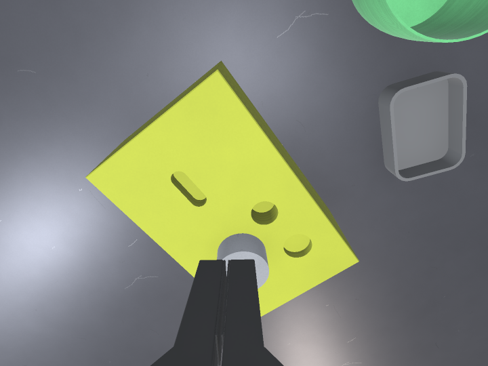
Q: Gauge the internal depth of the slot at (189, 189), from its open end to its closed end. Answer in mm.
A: 7
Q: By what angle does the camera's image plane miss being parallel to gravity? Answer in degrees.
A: 65
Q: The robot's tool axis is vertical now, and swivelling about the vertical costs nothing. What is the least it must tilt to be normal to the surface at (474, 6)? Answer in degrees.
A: 83
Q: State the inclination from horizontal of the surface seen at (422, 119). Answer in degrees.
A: 0
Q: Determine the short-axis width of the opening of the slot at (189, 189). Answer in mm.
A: 9
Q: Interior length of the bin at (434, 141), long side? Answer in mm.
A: 61
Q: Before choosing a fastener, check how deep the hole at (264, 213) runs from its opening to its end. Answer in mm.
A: 13
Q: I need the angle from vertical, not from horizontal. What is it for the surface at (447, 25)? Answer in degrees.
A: 8
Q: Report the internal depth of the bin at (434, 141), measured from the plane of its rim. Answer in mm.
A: 14
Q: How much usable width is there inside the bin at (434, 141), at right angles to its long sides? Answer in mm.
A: 43
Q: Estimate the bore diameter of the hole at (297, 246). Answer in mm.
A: 16
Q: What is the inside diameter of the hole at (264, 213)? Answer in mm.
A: 15
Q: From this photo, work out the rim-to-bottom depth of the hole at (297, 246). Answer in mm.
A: 5
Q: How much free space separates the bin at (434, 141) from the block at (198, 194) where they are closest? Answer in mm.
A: 51
